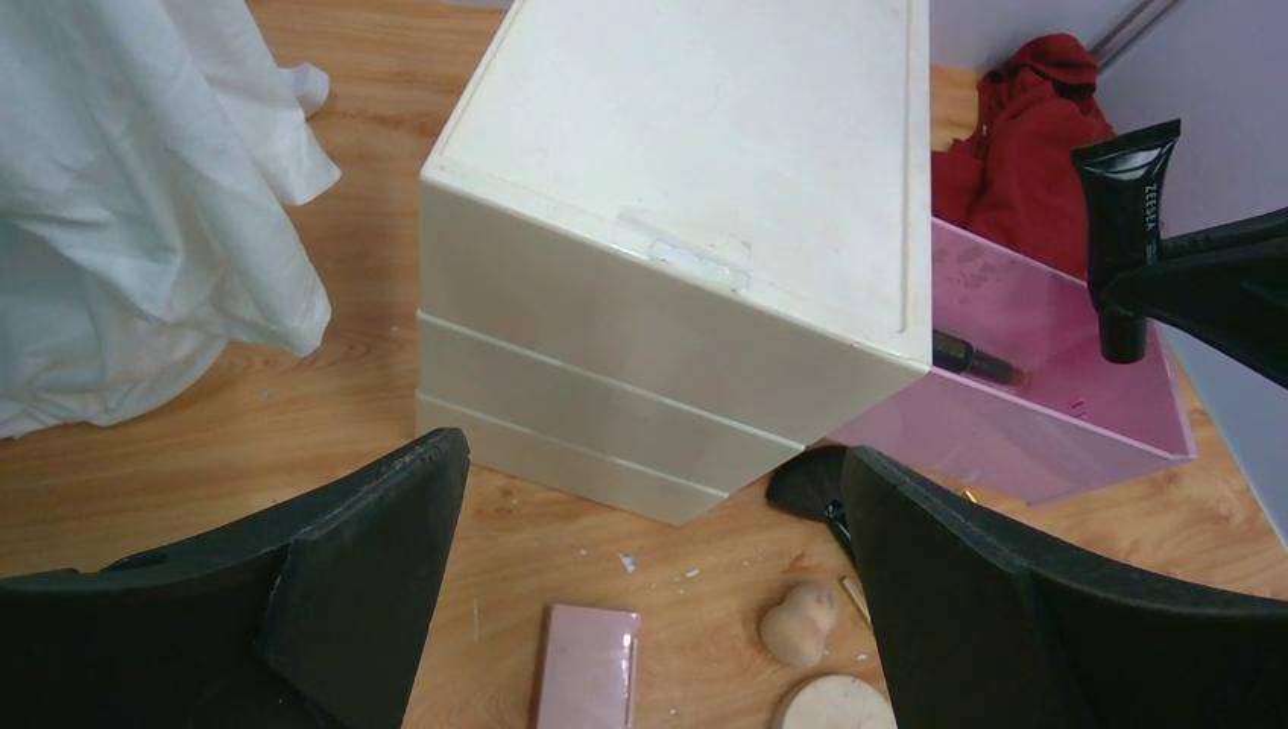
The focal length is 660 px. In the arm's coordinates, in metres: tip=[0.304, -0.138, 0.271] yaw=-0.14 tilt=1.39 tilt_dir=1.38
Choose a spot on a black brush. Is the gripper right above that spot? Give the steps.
Black brush: at (802, 492)
Where the gripper would land: (515, 619)
Error right in the picture ≈ 0.182 m
Error up in the picture ≈ 0.093 m
Picture right, in the arm's axes = (cos(yaw), sin(yaw)) = (cos(-0.14), sin(-0.14)) = (0.990, -0.140)
Picture up, in the arm's axes = (-sin(yaw), cos(yaw)) = (0.140, 0.990)
Move = error right × picture right + error up × picture up = 0.182 × (0.990, -0.140) + 0.093 × (0.140, 0.990) = (0.193, 0.067) m
Target = tip + move = (0.304, -0.138) + (0.193, 0.067) = (0.497, -0.071) m
Distance to move = √(0.193² + 0.067²) = 0.204 m
Lined up (within 0.02 m)? 0.204 ≥ 0.02, so no
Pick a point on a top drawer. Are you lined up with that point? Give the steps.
Top drawer: at (678, 170)
Where the gripper would land: (515, 619)
Error right in the picture ≈ 0.011 m
Error up in the picture ≈ 0.108 m
Picture right, in the arm's axes = (cos(yaw), sin(yaw)) = (cos(-0.14), sin(-0.14)) = (0.990, -0.140)
Picture up, in the arm's axes = (-sin(yaw), cos(yaw)) = (0.140, 0.990)
Move = error right × picture right + error up × picture up = 0.011 × (0.990, -0.140) + 0.108 × (0.140, 0.990) = (0.026, 0.105) m
Target = tip + move = (0.304, -0.138) + (0.026, 0.105) = (0.330, -0.033) m
Distance to move = √(0.026² + 0.105²) = 0.108 m
Lined up (within 0.02 m)? 0.108 ≥ 0.02, so no
